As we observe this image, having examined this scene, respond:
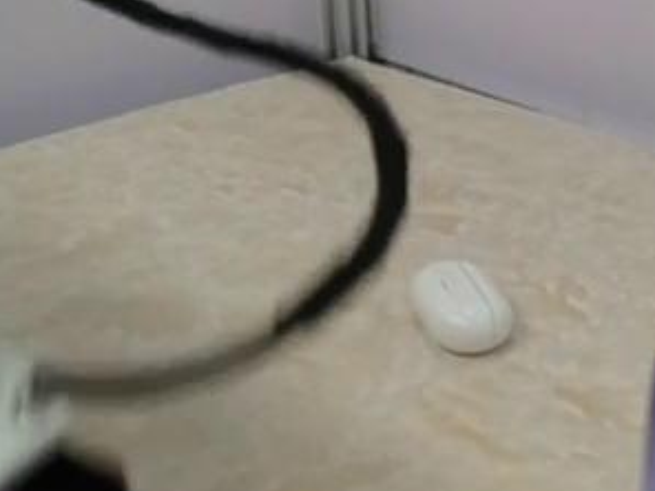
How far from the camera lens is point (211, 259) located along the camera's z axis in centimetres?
62.8

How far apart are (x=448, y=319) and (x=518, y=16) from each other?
439 millimetres

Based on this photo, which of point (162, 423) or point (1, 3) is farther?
point (1, 3)

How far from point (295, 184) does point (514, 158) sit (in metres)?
0.148

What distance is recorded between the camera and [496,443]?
1.464ft

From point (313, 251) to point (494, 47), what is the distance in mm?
360

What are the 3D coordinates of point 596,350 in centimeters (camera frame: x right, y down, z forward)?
(12.3, 4.8, 50.6)

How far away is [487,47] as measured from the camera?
0.920 meters

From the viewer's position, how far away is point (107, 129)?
2.812 ft

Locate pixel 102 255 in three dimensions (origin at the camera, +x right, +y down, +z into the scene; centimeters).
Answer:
(-12.8, 0.6, 64.5)

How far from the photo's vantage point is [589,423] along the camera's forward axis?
45.3 cm

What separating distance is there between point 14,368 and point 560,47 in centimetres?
70.7

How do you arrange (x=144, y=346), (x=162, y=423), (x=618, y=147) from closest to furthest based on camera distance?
(x=162, y=423)
(x=144, y=346)
(x=618, y=147)

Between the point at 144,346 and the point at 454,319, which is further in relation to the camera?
the point at 144,346

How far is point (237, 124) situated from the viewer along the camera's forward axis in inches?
33.29

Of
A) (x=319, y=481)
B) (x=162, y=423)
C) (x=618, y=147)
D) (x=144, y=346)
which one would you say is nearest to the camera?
(x=319, y=481)

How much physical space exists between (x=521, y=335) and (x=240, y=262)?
0.564 ft

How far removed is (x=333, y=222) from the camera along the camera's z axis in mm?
663

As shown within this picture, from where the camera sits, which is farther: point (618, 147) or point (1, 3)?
point (1, 3)

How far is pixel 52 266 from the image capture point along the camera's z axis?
633 mm

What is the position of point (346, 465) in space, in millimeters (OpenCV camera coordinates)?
(7, 87, 442)

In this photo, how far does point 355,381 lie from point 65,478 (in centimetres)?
31.5

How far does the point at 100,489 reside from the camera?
18.9cm
